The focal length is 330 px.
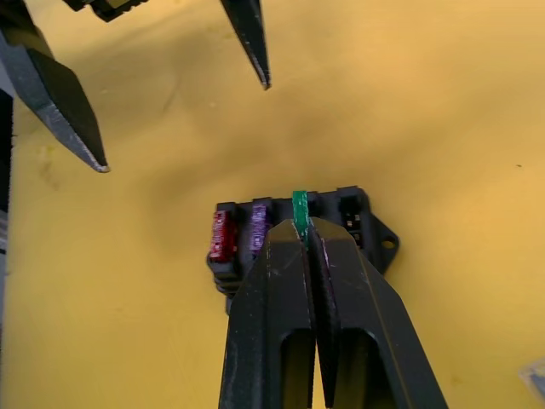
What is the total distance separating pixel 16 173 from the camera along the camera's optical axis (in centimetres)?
22.0

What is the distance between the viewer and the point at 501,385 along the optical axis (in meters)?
0.10

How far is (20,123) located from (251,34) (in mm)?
208

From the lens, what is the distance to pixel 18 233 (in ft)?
0.64

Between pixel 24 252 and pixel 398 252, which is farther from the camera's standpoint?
pixel 24 252

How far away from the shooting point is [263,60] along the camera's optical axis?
0.454ft

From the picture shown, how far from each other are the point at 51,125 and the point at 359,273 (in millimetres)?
127

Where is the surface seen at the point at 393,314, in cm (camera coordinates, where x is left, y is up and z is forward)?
(-2.2, -2.1, 6.2)

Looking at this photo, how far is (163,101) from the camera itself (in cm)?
21.2

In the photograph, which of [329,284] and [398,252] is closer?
[329,284]

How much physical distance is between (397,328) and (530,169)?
11.1cm

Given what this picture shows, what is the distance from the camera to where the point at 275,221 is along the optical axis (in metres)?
0.13

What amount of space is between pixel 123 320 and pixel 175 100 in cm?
13.1

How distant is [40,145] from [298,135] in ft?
0.60

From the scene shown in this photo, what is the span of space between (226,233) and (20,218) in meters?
0.15

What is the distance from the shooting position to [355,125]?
16.3cm

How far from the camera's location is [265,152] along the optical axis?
171 mm

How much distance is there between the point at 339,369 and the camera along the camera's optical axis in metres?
0.06

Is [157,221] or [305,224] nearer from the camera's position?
[305,224]

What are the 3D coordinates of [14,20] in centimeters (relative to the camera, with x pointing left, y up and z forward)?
(10.3, 7.2, 13.3)

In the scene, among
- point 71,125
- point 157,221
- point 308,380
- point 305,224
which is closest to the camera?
point 308,380

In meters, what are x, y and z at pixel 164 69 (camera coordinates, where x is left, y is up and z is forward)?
(0.074, 0.090, 0.227)

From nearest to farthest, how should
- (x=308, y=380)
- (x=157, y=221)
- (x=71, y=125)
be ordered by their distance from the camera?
(x=308, y=380), (x=71, y=125), (x=157, y=221)
